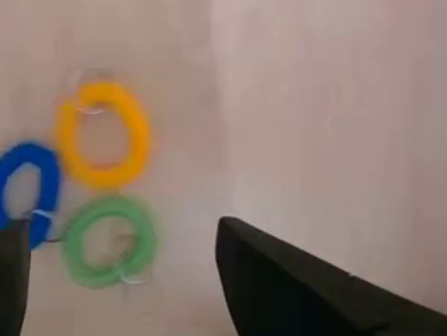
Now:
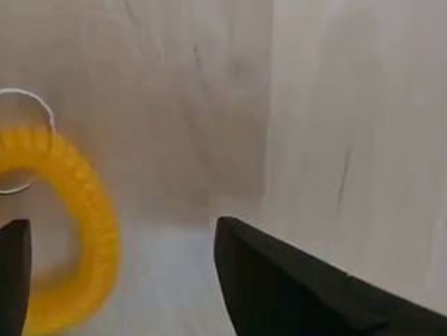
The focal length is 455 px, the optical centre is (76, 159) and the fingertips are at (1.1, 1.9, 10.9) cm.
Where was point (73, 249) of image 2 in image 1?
[130, 145]
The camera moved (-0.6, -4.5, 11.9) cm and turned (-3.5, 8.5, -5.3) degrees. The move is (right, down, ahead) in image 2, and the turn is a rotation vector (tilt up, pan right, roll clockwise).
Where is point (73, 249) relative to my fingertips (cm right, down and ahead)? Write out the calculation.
Same point in image 1: (130, 145)
Lens distortion: small
With the camera's turn undone = (130, 145) rotated by (3.5, -8.5, 5.3) degrees = (65, 119)
Parallax in y = 119 - 249 = -130 px
Pixels from centre = 119 - 159 = -40 px
Depth = (focal length * move down - pixels from centre * move ahead) / parallax = (455 * (-4.5) - (-40) * 11.9) / (-130) = (-2047.5 - (-476)) / (-130) = -1571.5 / (-130) = 12.1 cm
Right of the camera = (x - centre x) * depth / focal length = (73 - 76) * 12.1 / 455 = -0.1 cm
Down from the camera = (y - centre y) * depth / focal length = (249 - 159) * 12.1 / 455 = 2.4 cm
Offset = (right, down, depth) - fingertips = (-0.1, 2.4, 12.1) - (1.1, 1.9, 10.9) = (-1.2, 0.5, 1.2) cm
Between the fingers? maybe
